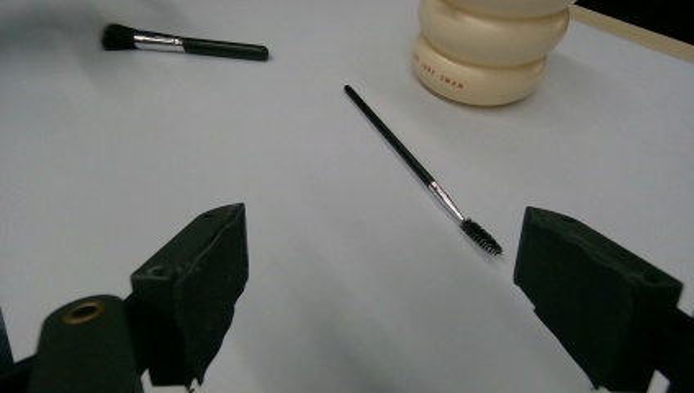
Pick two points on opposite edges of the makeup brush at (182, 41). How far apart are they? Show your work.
Real span ≈ 14.5 cm
Endpoints: (102, 36), (265, 48)
Span in the image = √((265 − 102)² + (48 − 36)²) = 163 px
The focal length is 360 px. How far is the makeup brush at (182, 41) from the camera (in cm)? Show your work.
Depth = focal length × real span / span in the image = 360 × 14.5 / 163 = 32.0 cm
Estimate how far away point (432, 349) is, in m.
0.155
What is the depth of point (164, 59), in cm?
30.9
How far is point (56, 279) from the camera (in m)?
0.177
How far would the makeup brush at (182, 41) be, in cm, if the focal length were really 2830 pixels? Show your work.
Depth = focal length × real span / span in the image = 2830 × 14.5 / 163 = 251.7 cm
